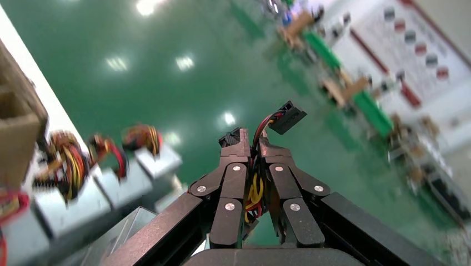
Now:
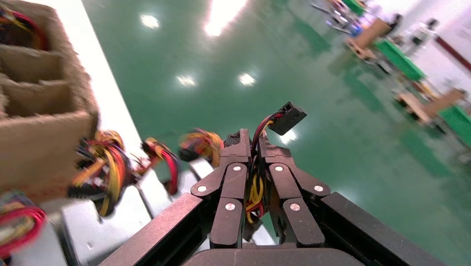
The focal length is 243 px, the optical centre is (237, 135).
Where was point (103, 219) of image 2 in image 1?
[69, 202]
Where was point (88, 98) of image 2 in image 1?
[35, 103]
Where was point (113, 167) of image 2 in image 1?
[72, 162]
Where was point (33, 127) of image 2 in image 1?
out of view
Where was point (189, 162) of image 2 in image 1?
[134, 153]
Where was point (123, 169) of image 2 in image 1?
[81, 165]
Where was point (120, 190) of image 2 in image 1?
[81, 181]
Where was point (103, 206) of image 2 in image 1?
[69, 193]
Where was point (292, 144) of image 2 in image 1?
[229, 128]
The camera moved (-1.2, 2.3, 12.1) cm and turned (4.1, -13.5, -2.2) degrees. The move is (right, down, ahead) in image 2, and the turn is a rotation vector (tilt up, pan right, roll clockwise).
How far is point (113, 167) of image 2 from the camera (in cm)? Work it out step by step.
In image 1: (72, 162)
Lens distortion: small
Corrected for the turn = (72, 162) rotated by (-4.1, 13.5, 2.2) degrees = (143, 171)
Parallax in x = 143 − 113 = 30 px
Pixels from centre = 143 − 237 = -94 px
Depth = (focal length × move right − pixels from centre × move ahead) ÷ parallax = (243 × (-1.2) − (-94) × 12.1) ÷ 30 = (-291.6 − (-1137.4)) ÷ 30 = 845.8 ÷ 30 = 28.2 cm
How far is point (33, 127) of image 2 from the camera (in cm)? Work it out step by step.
In image 1: out of view, so can't triangulate
Depth by eye ≈ 30.4 cm
